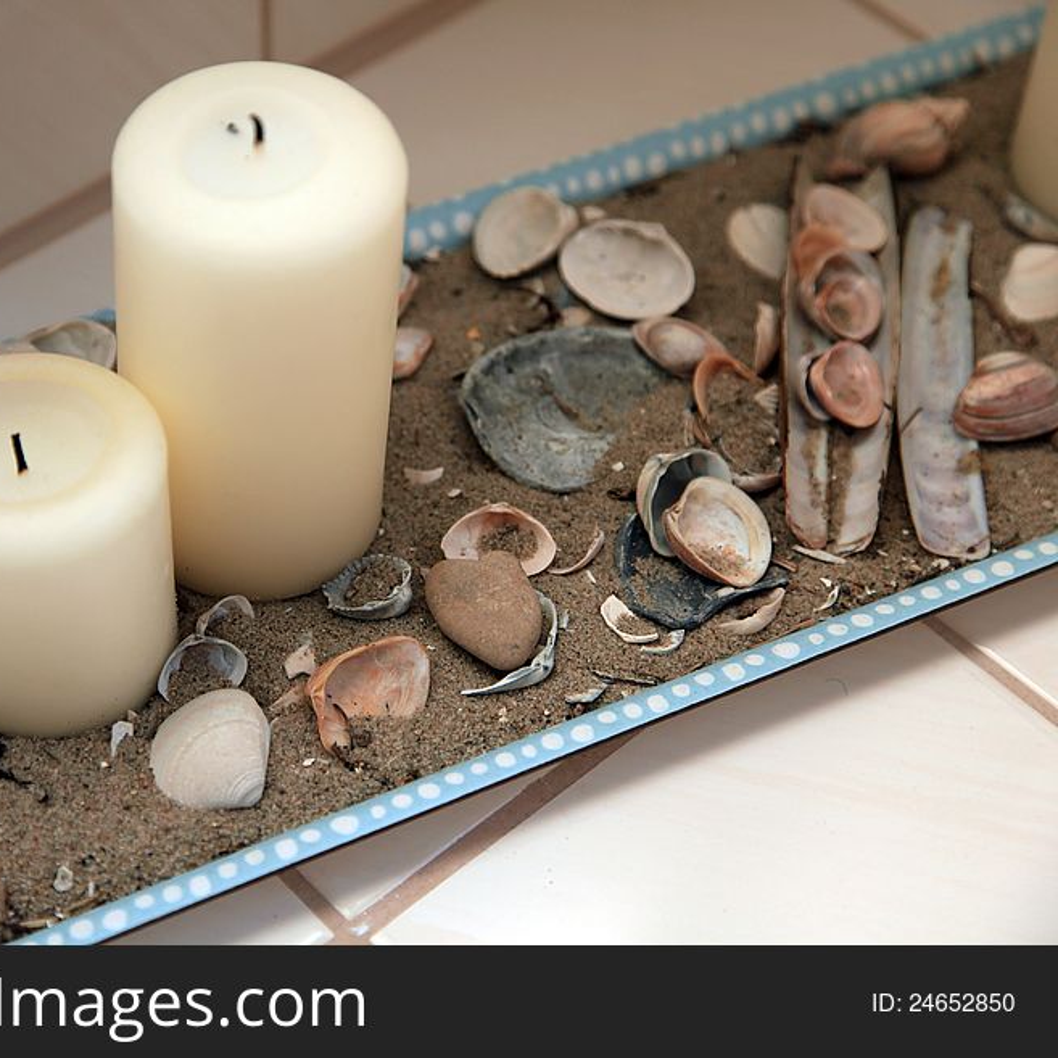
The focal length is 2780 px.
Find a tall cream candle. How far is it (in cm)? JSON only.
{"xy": [263, 314], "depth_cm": 61.8}
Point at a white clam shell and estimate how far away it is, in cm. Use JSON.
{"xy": [627, 269], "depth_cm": 75.2}
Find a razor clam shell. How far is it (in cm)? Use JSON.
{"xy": [939, 390], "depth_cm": 72.3}
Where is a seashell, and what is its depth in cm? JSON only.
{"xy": [556, 401], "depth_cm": 72.2}
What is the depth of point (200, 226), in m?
0.611
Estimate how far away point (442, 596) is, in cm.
66.6
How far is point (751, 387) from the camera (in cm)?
72.4
